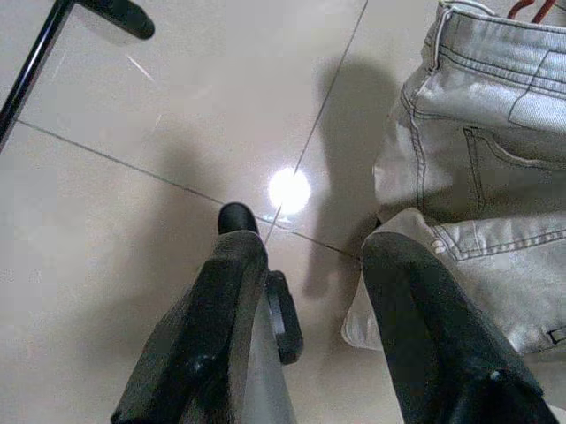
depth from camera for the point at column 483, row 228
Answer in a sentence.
The camera sees the point at column 483, row 228 at a depth of 30.1 centimeters.

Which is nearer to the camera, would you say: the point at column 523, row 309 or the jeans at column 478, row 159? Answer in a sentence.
Comparing the point at column 523, row 309 and the jeans at column 478, row 159, the smaller distance from the camera belongs to the point at column 523, row 309.

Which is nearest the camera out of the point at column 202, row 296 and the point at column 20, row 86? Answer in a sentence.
Of the point at column 202, row 296 and the point at column 20, row 86, the camera is closer to the point at column 202, row 296.

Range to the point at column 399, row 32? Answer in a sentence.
The point at column 399, row 32 appears at a camera distance of 62.9 centimeters.

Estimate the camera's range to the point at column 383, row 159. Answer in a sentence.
The point at column 383, row 159 sits 45.9 centimeters from the camera.

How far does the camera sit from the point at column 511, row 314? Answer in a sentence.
The point at column 511, row 314 sits 26.6 centimeters from the camera.

